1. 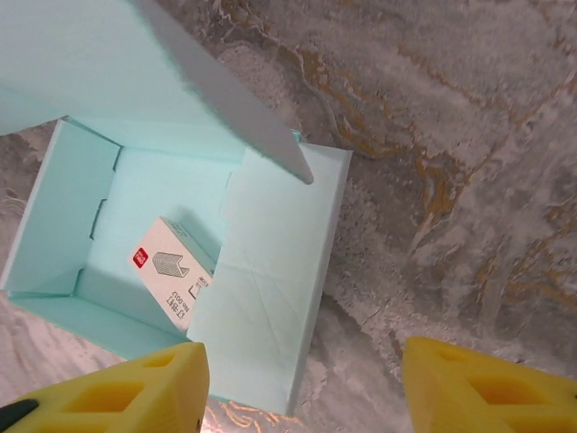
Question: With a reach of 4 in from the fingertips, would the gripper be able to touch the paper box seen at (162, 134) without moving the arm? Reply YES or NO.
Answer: NO

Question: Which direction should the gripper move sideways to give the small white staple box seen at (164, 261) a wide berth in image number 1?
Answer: right

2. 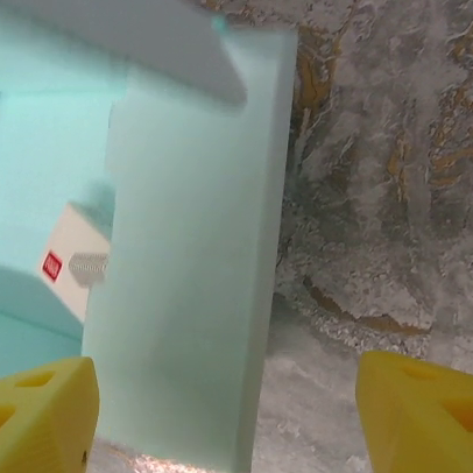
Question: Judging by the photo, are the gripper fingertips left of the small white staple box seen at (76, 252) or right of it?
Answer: right

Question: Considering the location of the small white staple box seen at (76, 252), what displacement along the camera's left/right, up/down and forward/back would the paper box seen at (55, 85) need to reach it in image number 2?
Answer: right: 0.7 in, down: 2.6 in, back: 1.1 in

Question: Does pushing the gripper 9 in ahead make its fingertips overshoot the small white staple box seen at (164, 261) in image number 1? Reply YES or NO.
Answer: YES

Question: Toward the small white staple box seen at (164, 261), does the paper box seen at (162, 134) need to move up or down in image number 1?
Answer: down

